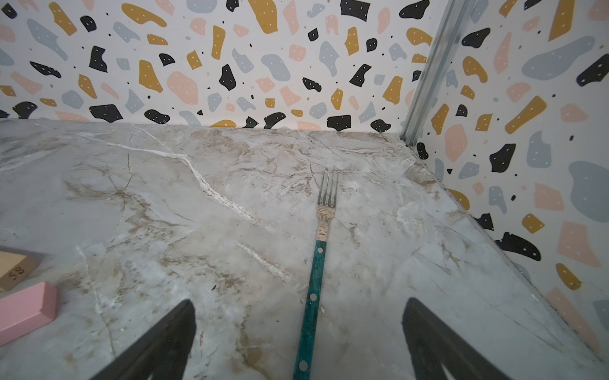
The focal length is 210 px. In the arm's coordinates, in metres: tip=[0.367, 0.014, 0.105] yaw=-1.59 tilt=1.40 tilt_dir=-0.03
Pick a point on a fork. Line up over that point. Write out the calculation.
Fork: at (321, 230)
Where the gripper would land: (288, 378)
Error right in the picture ~ 0.033 m
Error up in the picture ~ 0.126 m
Picture right, in the arm's axes = (cos(yaw), sin(yaw)) = (cos(-1.59), sin(-1.59)) = (-0.019, -1.000)
Picture up, in the arm's axes = (-sin(yaw), cos(yaw)) = (1.000, -0.019)
Move = error right * picture right + error up * picture up = 0.033 * (-0.019, -1.000) + 0.126 * (1.000, -0.019) = (0.125, -0.035) m
Target = tip + move = (0.367, 0.014) + (0.125, -0.035) = (0.492, -0.021) m
Distance to move = sqrt(0.125**2 + (-0.035)**2) = 0.130 m
Lined up before the move (within 0.02 m)? 0.130 >= 0.02, so no
